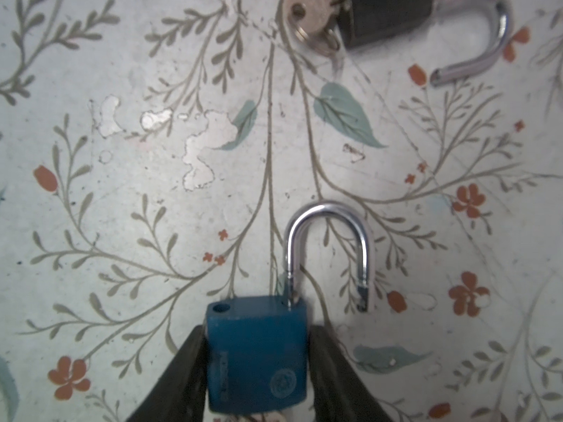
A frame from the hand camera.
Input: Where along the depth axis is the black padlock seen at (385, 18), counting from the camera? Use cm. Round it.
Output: about 8 cm
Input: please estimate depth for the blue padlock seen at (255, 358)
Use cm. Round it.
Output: about 9 cm
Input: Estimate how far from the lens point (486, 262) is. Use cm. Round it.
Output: about 10 cm
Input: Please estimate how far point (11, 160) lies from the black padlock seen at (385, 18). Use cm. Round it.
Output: about 15 cm
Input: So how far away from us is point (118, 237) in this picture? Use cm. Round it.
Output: about 9 cm
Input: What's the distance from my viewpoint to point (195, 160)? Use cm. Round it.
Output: about 9 cm
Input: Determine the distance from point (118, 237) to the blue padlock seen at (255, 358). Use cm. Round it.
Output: about 7 cm
